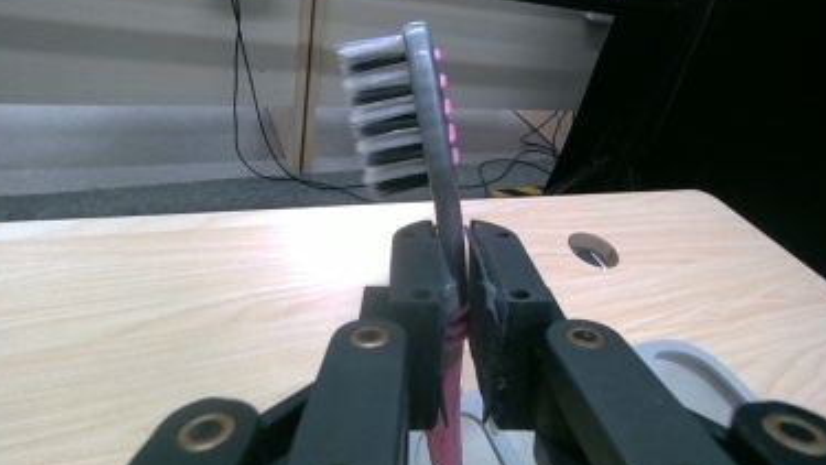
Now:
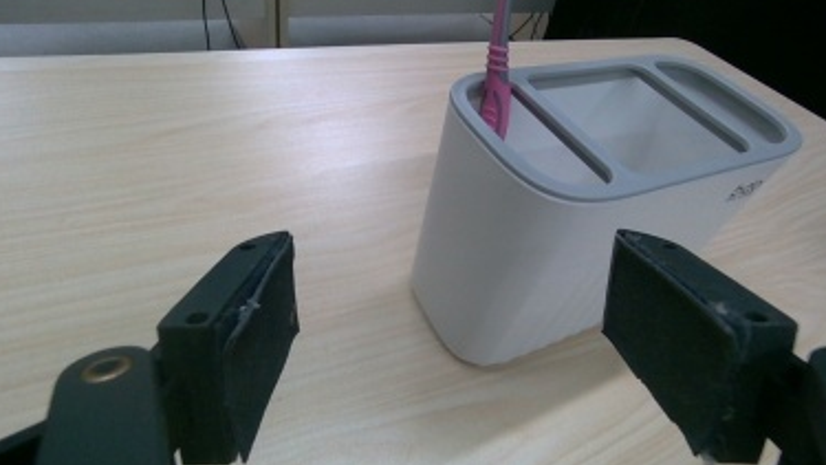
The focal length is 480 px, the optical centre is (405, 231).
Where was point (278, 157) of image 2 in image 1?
[245, 364]
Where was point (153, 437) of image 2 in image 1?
on the gripper
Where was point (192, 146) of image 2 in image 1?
[155, 347]
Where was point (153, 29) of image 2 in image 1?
[185, 112]
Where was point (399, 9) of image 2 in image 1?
hidden
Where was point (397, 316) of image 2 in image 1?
out of view
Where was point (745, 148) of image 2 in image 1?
out of view
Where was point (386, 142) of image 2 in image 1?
hidden
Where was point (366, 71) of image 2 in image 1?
[361, 241]
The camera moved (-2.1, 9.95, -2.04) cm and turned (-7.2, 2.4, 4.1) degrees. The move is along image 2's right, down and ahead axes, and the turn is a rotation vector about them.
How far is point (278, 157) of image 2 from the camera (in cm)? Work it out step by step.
Match in image 1: (245, 364)
Lens distortion: small
Corrected for the turn = (245, 364) rotated by (7.2, -2.4, -4.1) degrees = (235, 314)
Shift in y = 314 - 157 = 157 px
Pixels from centre = 314 - 231 = 83 px
Depth = (focal length × move down - pixels from centre × move ahead) / shift = (480 × 9.95 - 83 × (-2.04)) / 157 = (4776 - (-169.32)) / 157 = 4945.32 / 157 = 31.5 cm
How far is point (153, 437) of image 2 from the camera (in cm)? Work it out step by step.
Match in image 1: it moves with the camera, so can't triangulate
Depth ≈ 5.3 cm
